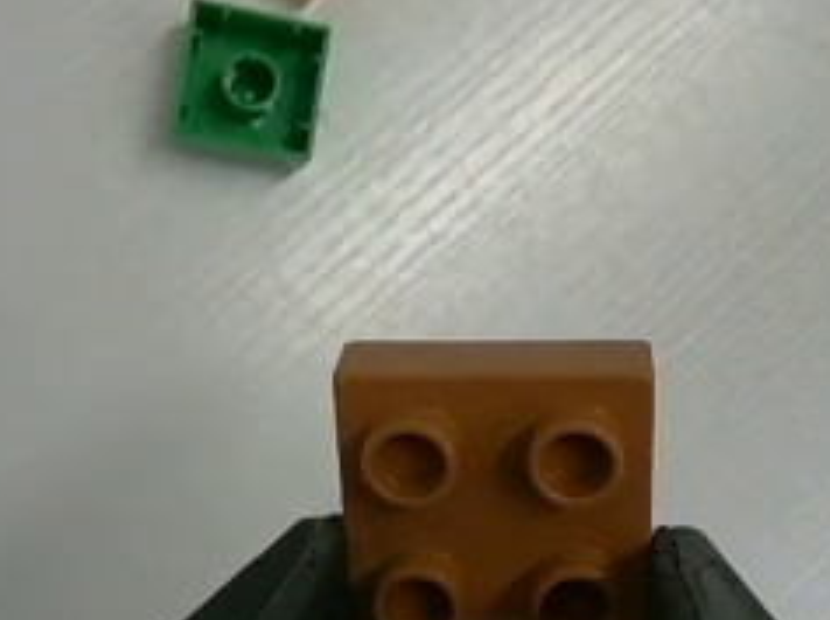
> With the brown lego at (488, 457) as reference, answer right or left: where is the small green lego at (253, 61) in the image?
left
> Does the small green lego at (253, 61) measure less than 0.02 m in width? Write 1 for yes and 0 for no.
0
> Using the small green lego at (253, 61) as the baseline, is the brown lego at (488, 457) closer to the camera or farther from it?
closer
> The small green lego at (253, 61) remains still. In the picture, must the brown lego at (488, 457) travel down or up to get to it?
up
